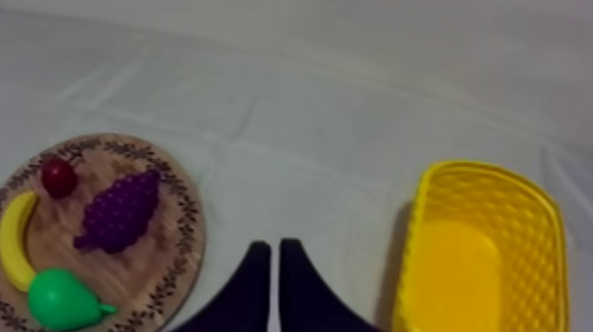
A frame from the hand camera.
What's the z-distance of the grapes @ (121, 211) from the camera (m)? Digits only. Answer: 0.417
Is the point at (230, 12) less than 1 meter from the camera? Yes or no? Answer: Yes
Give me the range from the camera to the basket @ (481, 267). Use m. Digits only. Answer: 0.458
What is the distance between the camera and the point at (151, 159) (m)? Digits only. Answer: 0.505
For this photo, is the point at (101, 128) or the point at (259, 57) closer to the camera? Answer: point at (101, 128)
